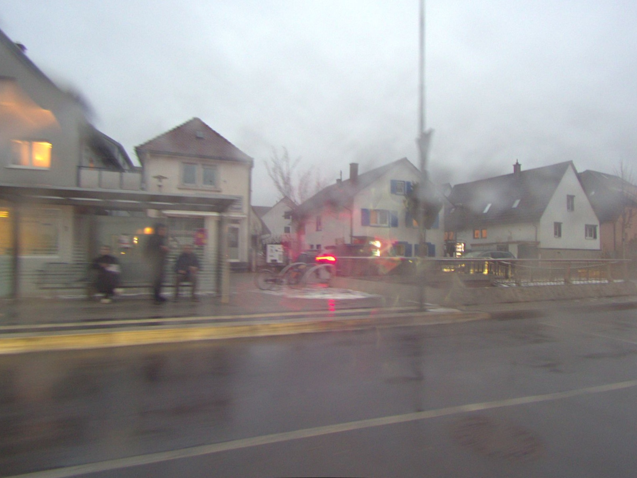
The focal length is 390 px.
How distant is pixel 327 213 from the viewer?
3105 cm

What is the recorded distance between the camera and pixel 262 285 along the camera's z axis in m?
12.8

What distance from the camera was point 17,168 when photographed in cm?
1873

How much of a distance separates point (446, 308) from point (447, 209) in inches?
901

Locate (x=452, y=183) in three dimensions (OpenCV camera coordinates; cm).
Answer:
(1637, -650, 4783)

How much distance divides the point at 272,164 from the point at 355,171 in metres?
17.3

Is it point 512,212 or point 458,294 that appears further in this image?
point 512,212

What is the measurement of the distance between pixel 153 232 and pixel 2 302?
11.4ft

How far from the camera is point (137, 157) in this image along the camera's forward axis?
21.2m

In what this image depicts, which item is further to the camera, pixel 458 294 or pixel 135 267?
pixel 135 267

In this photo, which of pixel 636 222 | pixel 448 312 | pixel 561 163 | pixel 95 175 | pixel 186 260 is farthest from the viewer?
pixel 636 222

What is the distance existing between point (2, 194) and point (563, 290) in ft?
45.4

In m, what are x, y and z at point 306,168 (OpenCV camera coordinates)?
(-0.47, -2.68, 15.47)

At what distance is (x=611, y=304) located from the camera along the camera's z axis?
33.2 ft

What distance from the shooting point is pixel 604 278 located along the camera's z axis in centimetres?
1179

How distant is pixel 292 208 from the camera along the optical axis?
52.9ft

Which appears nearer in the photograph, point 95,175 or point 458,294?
point 458,294

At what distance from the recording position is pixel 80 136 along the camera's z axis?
20376 mm

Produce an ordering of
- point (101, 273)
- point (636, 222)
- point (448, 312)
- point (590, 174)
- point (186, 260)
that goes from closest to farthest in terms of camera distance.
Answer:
1. point (448, 312)
2. point (101, 273)
3. point (186, 260)
4. point (636, 222)
5. point (590, 174)

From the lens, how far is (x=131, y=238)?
9801mm

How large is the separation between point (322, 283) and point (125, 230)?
6621mm

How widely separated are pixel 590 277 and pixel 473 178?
35.7 m

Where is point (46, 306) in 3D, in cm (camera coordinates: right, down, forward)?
(-510, 123, 741)
